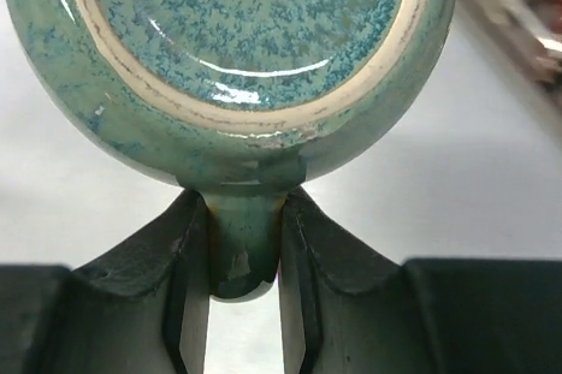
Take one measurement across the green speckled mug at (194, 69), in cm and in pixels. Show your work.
True size: about 8.7 cm
Endpoints: (35, 69), (431, 69)
Size in the image = 431 - 35 = 396 px
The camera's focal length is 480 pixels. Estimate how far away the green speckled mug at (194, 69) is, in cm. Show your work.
Depth = focal length * true size / size in the image = 480 * 8.7 / 396 = 10.5 cm
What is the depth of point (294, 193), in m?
0.124
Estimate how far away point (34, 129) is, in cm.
48.9
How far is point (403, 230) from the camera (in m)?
0.350
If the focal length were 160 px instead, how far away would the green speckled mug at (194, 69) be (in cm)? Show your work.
Depth = focal length * true size / size in the image = 160 * 8.7 / 396 = 3.5 cm
